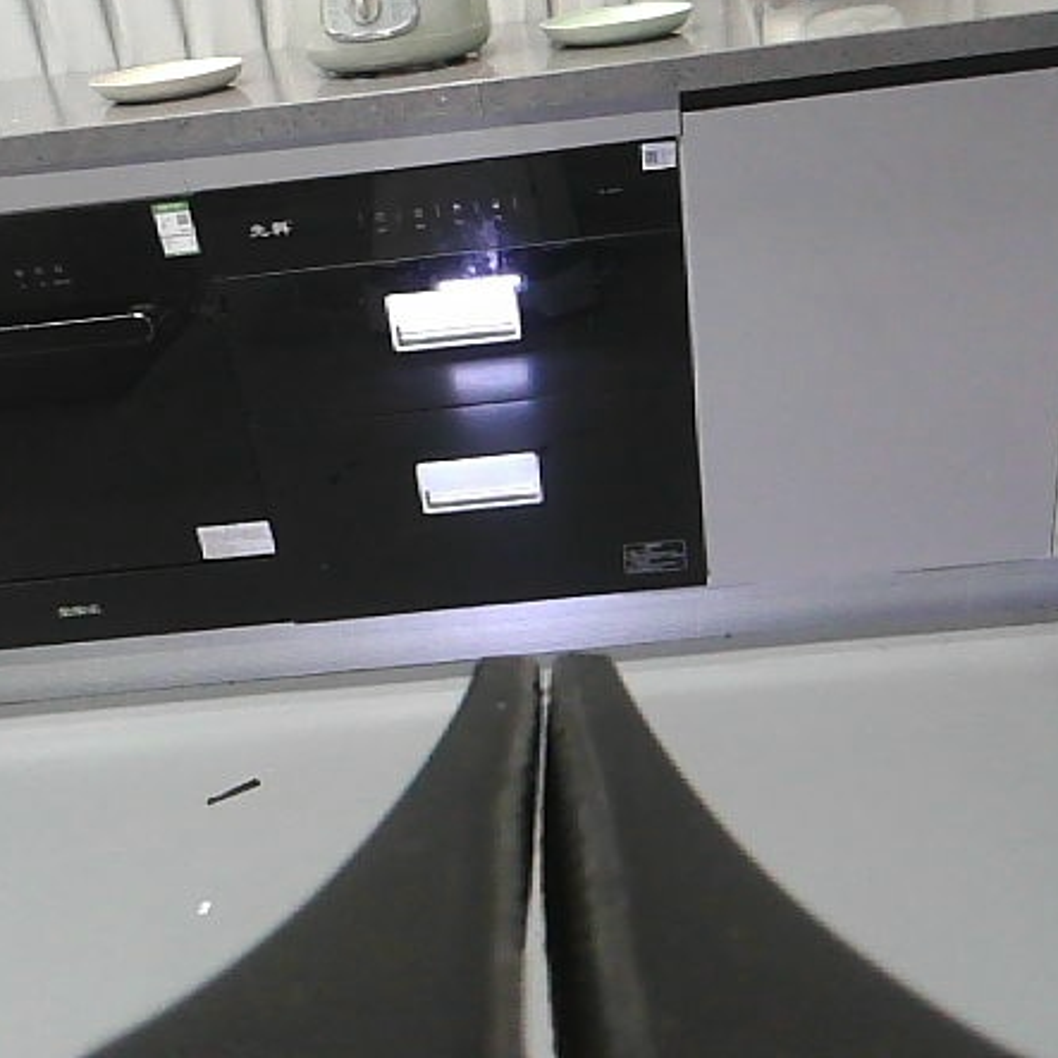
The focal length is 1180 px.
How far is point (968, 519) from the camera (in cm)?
159.6
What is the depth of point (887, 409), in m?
1.524
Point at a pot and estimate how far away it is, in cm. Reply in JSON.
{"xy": [411, 8], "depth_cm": 141.6}
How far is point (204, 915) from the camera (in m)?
1.337
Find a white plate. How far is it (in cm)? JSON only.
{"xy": [189, 77], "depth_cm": 147.3}
